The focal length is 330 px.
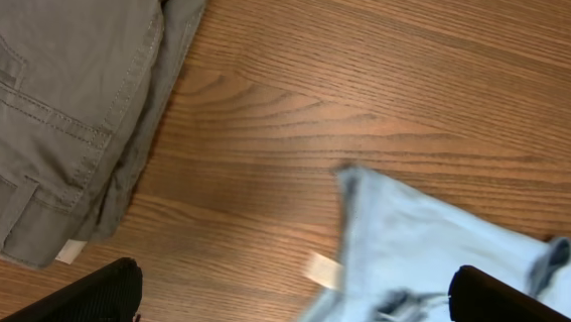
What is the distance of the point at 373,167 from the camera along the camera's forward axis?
318mm

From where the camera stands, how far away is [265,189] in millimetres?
312

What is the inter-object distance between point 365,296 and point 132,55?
0.296m

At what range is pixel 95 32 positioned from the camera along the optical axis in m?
0.200

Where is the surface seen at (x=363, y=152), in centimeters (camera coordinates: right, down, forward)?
(7.6, -0.8, 31.6)

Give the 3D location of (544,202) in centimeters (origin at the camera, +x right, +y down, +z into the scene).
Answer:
(27.7, 4.4, 33.6)

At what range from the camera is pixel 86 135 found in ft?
0.702

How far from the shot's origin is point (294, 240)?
320 mm

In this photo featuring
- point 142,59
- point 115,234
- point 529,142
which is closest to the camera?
point 142,59

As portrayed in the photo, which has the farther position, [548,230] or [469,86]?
[548,230]

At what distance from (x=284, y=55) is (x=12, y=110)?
204 millimetres

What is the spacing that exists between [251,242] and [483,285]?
25.7 centimetres

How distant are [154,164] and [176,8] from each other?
0.140 m

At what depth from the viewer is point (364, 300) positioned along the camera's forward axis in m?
0.330

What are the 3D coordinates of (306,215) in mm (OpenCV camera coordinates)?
(21, 53, 318)

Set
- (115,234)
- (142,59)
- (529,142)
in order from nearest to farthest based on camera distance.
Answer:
(142,59) < (115,234) < (529,142)

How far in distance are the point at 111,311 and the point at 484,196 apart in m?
0.352

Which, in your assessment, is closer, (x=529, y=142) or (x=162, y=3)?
(x=162, y=3)

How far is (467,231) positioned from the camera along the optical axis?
0.329 meters

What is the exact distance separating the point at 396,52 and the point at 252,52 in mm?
136

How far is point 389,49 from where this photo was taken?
307mm

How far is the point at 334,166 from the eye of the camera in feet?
1.033
